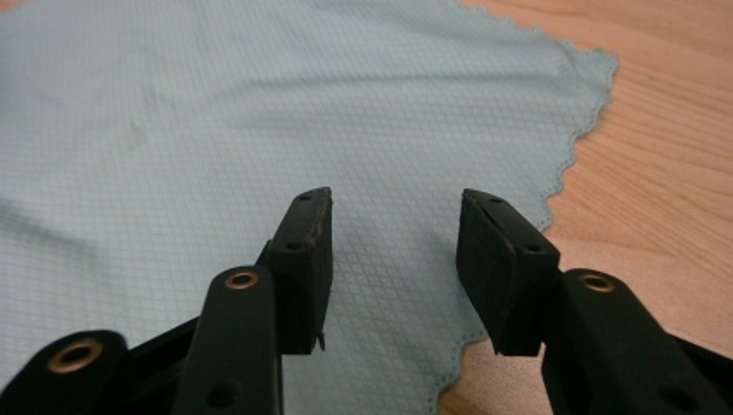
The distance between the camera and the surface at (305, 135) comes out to 0.136 m.
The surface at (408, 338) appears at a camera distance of 0.103 m.
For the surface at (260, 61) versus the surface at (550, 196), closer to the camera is the surface at (550, 196).
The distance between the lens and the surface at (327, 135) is 0.135 m.
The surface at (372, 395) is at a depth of 0.096 m.
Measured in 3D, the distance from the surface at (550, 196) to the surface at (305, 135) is 0.086 m.
